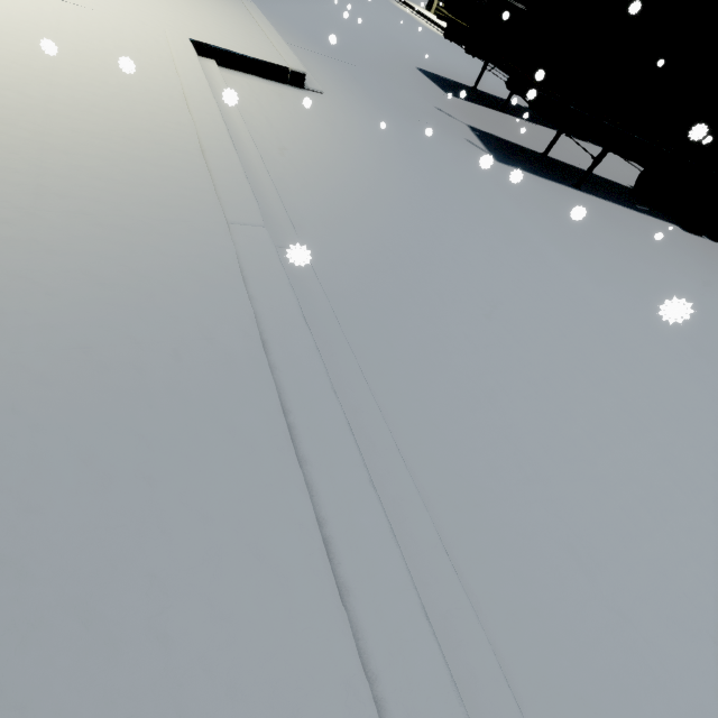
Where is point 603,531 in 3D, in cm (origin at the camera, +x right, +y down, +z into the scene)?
(184, 130, 271)

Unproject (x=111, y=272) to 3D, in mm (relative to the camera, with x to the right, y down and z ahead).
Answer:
(-1616, -568, 2346)

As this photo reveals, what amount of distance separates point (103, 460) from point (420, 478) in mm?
1839

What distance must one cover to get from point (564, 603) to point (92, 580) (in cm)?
258

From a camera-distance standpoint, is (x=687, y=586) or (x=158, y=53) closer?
(x=687, y=586)

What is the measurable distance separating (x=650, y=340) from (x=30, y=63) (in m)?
8.05

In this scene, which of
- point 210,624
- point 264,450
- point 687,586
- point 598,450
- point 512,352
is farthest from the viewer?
point 512,352

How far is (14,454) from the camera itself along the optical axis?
62.0 inches

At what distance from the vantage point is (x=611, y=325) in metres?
4.95

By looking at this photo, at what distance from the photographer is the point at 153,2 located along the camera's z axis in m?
6.22

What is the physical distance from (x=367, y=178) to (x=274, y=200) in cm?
195

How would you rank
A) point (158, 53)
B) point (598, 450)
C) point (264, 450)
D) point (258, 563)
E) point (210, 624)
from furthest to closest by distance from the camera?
1. point (158, 53)
2. point (598, 450)
3. point (264, 450)
4. point (258, 563)
5. point (210, 624)

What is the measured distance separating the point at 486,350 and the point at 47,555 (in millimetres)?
3465

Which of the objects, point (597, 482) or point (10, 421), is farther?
point (597, 482)

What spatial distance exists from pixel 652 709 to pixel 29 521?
132 inches

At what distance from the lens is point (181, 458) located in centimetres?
179

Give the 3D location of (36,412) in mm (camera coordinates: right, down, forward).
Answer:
(-1534, 253, 1707)

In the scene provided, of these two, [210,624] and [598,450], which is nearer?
[210,624]

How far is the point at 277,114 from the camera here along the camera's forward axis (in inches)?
222

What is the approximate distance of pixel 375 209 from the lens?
4742mm

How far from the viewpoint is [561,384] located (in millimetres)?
3711

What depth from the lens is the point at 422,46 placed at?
16109mm

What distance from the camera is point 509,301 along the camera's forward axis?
4.41m
